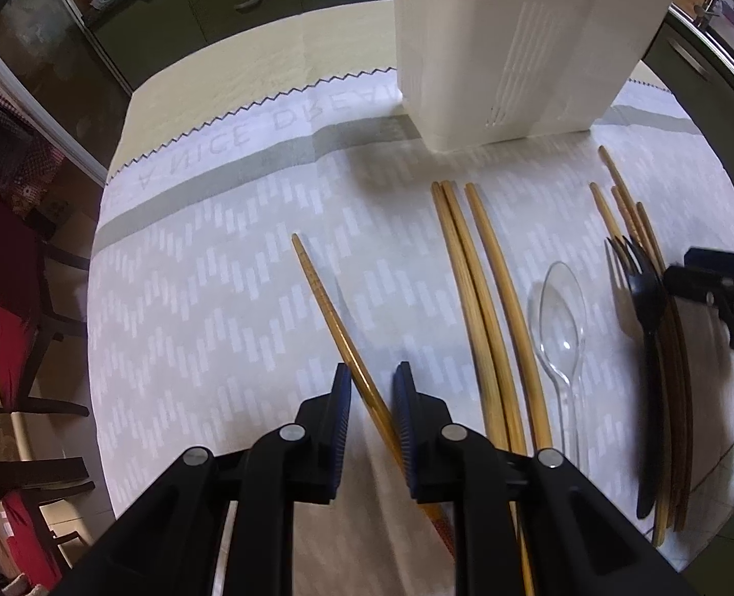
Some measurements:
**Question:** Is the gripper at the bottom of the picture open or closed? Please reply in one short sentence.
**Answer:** The gripper is open, with a gap between its two black fingers.

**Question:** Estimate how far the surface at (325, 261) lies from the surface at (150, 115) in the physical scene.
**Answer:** Straight line: 238 millimeters.

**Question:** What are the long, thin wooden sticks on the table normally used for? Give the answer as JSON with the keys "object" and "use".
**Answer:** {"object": "chopsticks", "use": "picking up and eating food"}

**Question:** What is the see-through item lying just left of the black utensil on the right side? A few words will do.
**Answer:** A clear plastic spoon.

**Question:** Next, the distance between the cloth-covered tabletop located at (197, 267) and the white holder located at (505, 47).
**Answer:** Straight line: 178 millimeters.

